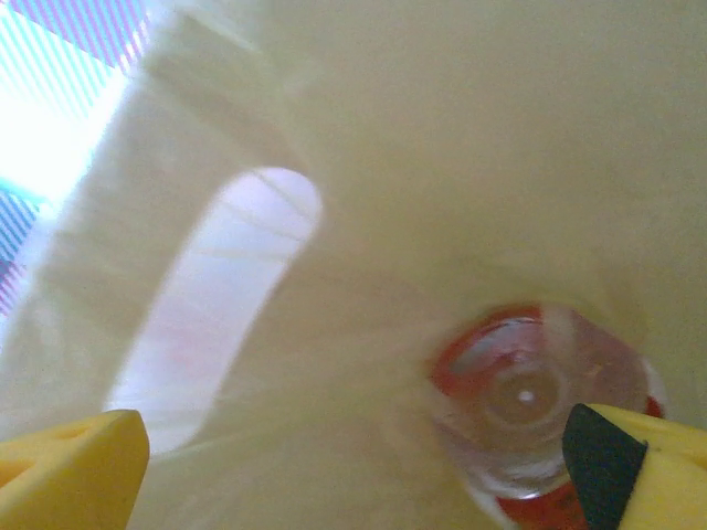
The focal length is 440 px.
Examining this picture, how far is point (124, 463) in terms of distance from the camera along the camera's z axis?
84 mm

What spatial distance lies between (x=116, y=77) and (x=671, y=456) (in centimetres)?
50.6

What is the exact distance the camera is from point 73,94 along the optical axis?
0.42 m

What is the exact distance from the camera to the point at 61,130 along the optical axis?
43.8 centimetres

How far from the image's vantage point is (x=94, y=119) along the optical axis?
0.44 m

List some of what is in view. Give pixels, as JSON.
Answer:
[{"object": "red bottle", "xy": [519, 409]}]

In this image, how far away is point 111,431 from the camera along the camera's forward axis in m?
0.08

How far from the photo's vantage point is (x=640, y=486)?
2.78 inches

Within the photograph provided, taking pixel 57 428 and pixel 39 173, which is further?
pixel 39 173

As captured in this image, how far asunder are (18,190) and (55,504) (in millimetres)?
511

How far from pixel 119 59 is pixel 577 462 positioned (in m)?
0.49

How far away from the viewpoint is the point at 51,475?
0.213ft

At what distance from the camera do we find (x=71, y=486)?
2.72 inches

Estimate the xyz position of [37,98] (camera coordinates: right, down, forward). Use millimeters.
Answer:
(-299, -161, 413)

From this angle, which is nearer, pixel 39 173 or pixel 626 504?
pixel 626 504

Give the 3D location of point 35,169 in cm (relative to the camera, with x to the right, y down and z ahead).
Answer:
(-32.8, -10.2, 45.1)

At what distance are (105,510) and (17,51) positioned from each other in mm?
463
